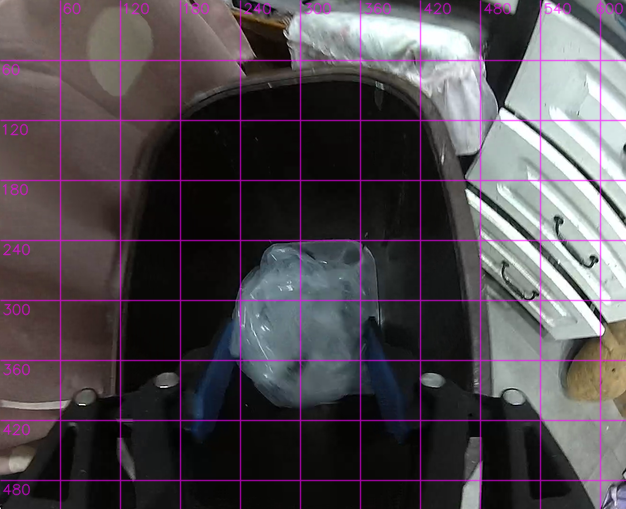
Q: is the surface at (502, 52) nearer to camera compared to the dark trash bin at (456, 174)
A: no
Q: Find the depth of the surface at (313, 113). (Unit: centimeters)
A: 22.0 centimetres
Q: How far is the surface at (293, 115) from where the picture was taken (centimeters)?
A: 22.3 centimetres
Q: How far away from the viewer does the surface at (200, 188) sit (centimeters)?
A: 24.4 centimetres
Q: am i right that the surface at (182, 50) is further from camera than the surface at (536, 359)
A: no
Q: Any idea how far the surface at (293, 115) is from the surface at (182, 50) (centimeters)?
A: 10.9 centimetres
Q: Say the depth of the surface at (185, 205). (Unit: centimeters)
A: 22.7 centimetres
